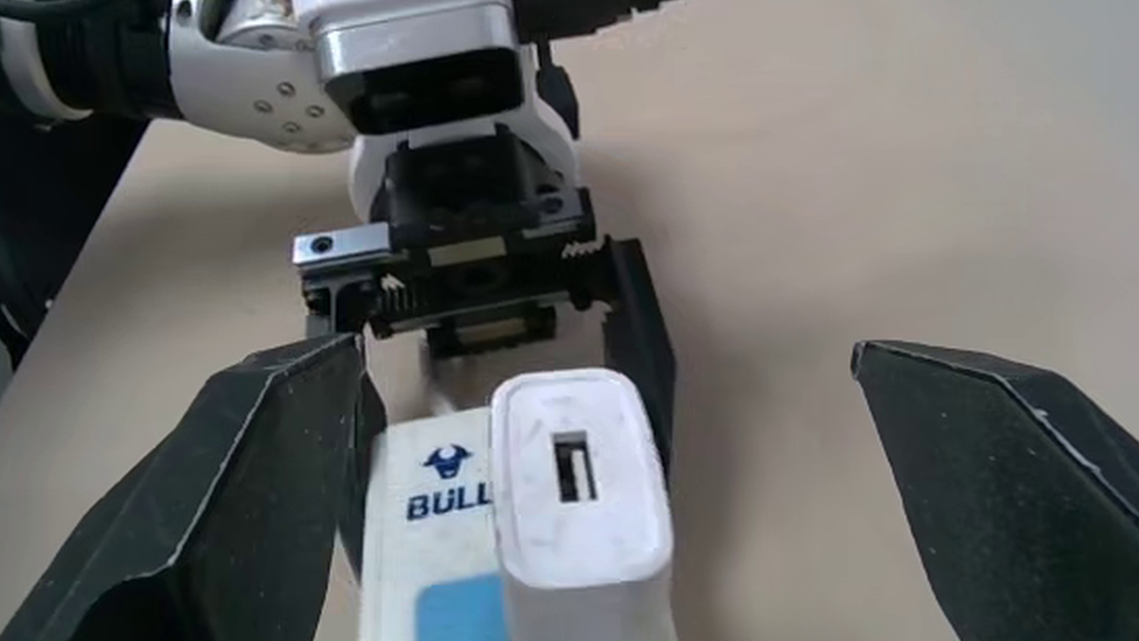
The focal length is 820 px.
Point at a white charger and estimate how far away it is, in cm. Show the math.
Position in the image: (584, 530)
Endpoints: (501, 569), (670, 549)
Apparent size = √((670 − 501)² + (569 − 549)²) = 170 px
Physical size ≈ 2.4 cm
Distance = focal length × physical size / apparent size = 820 × 2.4 / 170 = 11.6 cm
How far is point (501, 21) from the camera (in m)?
0.168
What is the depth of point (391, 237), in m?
0.204
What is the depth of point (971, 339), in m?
0.236
